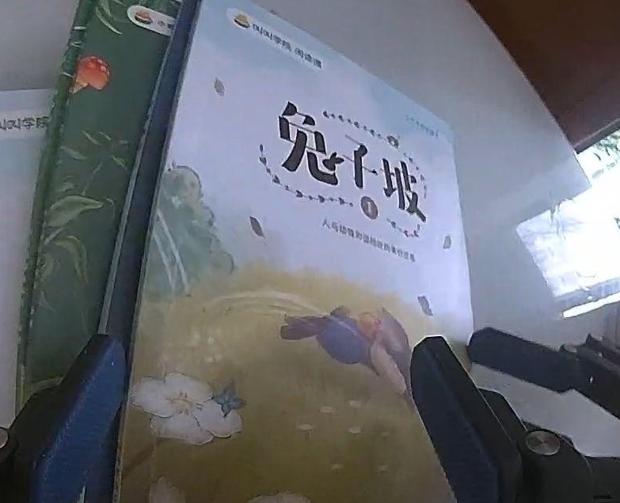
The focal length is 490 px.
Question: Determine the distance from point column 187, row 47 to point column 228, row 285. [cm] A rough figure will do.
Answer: roughly 9 centimetres

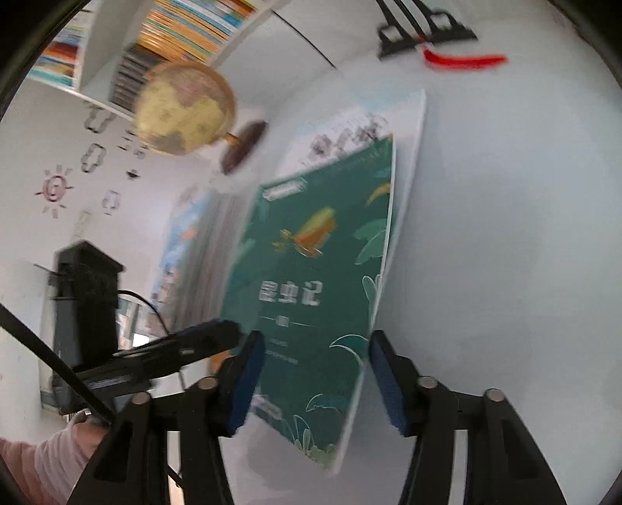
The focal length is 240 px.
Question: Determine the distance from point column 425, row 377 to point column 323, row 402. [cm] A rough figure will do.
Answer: roughly 7 centimetres

